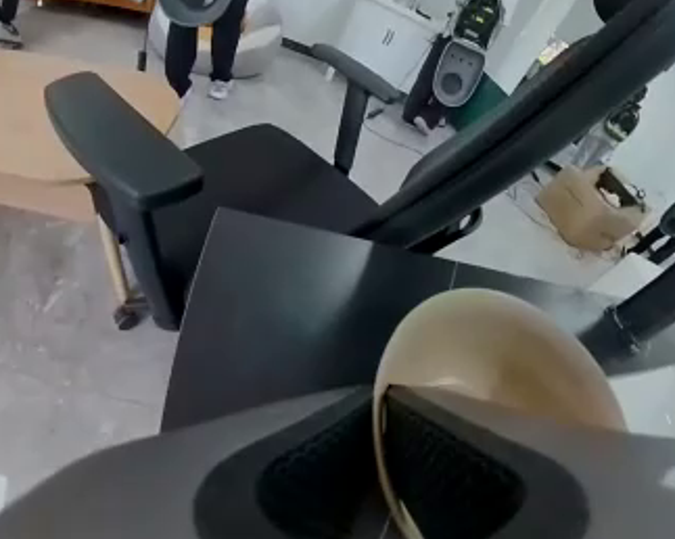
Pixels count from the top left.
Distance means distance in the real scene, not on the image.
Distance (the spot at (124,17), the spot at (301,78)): 1.56 metres
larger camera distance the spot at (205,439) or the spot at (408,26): The spot at (408,26)
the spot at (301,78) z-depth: 2.19 metres
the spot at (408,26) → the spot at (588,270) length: 2.42 metres
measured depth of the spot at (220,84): 1.64 metres
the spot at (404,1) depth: 2.10 metres
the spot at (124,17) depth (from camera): 1.82 metres
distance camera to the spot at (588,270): 2.03 metres
